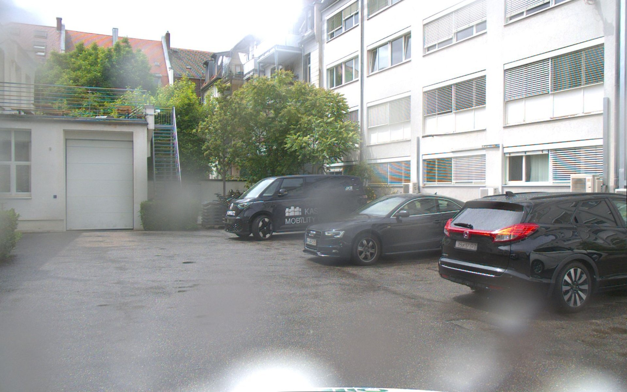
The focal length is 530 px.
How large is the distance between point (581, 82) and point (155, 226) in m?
15.3

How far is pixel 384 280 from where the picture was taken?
9.15 meters

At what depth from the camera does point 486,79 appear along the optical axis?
70.1 ft

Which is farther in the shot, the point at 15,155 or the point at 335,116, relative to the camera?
the point at 335,116

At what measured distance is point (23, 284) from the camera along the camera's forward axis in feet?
27.4

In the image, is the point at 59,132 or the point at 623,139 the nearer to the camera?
the point at 623,139

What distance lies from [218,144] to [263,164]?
117 inches

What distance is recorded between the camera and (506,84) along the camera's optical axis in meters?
20.6

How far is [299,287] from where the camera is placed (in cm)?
829

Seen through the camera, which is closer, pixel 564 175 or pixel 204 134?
pixel 564 175

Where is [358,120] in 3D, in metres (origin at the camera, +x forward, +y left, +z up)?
(31.02, -2.31, 4.04)

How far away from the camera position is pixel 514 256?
6461mm

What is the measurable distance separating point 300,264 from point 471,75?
48.4 feet

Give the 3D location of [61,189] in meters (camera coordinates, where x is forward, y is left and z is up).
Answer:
(19.53, 9.52, 0.11)

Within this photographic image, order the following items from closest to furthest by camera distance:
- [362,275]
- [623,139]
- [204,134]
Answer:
[362,275] < [623,139] < [204,134]

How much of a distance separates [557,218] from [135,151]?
56.1 ft

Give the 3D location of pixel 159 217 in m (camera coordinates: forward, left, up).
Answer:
(18.72, 5.66, -0.82)

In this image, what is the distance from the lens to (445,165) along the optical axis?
2693 cm

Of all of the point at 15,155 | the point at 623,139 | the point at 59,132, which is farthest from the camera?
the point at 15,155

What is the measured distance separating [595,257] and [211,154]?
22.9m

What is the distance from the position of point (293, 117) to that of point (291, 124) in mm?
612

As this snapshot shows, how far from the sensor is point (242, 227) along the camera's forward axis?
15.6 m

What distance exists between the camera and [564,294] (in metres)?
6.46
